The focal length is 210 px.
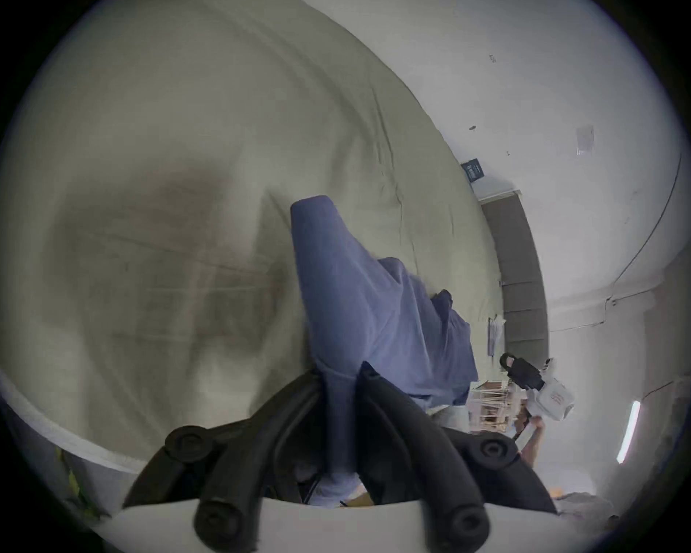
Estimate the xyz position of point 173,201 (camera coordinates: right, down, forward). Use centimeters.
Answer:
(-11.3, -4.9, 10.0)

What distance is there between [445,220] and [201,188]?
493 mm

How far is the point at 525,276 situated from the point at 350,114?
1.222 metres

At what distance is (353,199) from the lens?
0.717 ft

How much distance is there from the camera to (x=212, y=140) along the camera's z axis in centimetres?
11.6

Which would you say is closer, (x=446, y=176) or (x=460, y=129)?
(x=446, y=176)

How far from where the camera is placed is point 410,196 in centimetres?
32.9

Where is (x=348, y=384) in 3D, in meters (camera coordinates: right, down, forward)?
(0.001, 0.048, 0.085)

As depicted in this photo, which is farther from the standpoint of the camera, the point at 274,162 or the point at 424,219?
the point at 424,219

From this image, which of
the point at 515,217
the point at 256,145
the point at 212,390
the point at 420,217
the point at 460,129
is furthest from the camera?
the point at 515,217

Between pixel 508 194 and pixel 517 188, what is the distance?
118mm

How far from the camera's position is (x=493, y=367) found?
30.14 inches

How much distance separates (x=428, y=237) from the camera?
35.3 cm

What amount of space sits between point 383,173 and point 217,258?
24.9 cm

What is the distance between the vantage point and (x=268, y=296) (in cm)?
14.2

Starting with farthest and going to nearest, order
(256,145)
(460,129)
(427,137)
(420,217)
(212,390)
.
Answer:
(460,129)
(427,137)
(420,217)
(256,145)
(212,390)

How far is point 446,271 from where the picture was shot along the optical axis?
40.2 centimetres

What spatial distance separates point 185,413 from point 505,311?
1.297 meters

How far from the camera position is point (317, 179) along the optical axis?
0.186 meters

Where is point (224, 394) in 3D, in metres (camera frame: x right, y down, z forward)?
(-0.080, 0.078, 0.107)

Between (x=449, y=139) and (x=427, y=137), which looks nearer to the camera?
(x=427, y=137)

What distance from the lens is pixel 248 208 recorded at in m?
0.137

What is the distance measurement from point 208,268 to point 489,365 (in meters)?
1.022
